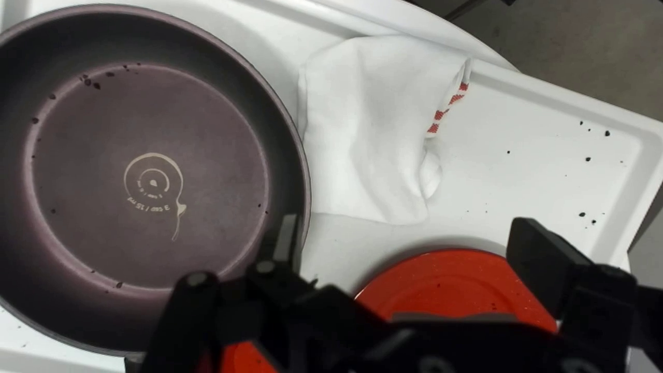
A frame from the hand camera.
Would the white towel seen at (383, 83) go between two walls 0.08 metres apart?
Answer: No
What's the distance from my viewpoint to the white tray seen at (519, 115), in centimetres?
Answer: Roughly 39.4 centimetres
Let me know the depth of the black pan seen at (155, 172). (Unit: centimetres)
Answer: Roughly 38.2 centimetres
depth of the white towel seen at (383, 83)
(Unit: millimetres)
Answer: Roughly 376 millimetres
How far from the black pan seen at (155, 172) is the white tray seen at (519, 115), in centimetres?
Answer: Roughly 37.6 centimetres
